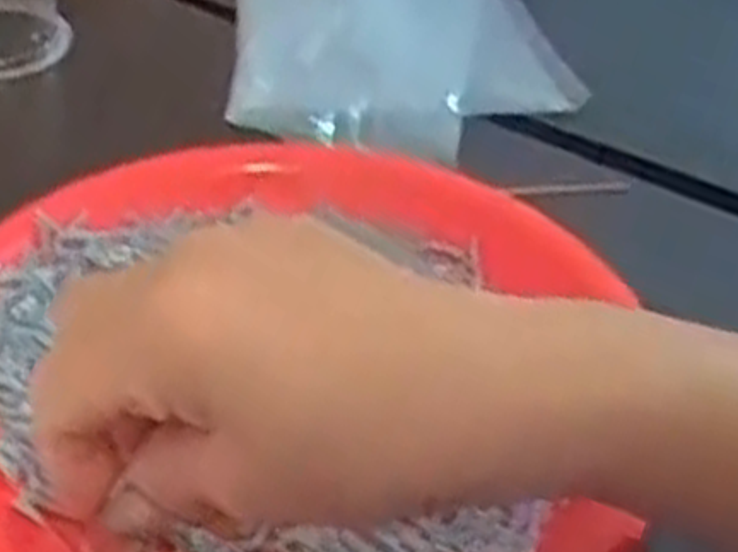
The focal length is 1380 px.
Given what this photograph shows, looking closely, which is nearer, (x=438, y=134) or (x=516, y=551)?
(x=516, y=551)

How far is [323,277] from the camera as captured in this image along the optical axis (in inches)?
12.28

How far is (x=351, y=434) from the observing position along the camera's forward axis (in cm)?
31.0

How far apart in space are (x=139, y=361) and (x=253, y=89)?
10.87 inches

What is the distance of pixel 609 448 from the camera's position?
12.43 inches

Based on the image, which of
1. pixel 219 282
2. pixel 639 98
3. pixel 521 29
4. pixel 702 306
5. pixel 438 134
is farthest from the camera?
pixel 702 306

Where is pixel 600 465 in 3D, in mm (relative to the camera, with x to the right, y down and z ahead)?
(53, 43, 318)

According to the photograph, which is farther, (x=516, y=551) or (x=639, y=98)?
(x=639, y=98)

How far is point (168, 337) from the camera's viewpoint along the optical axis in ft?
0.999

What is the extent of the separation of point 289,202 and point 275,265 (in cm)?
18.8

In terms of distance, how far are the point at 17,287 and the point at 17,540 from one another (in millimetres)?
98

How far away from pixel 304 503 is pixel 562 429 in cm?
6.1

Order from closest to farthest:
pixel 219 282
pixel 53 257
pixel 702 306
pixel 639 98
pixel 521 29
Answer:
1. pixel 219 282
2. pixel 53 257
3. pixel 521 29
4. pixel 639 98
5. pixel 702 306

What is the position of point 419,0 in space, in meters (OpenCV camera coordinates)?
(0.023, -0.127, 0.634)

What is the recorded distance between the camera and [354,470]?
1.032ft

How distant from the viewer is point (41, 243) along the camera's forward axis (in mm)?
463

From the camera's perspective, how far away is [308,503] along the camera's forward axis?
0.317m

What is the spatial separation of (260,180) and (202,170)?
2.2 cm

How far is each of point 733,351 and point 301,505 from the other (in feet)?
0.366

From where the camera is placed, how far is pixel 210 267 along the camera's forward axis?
31.4cm

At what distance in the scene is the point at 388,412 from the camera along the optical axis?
0.308 m

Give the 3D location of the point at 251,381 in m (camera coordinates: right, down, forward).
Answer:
(-0.026, 0.023, 0.303)

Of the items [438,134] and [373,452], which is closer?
[373,452]
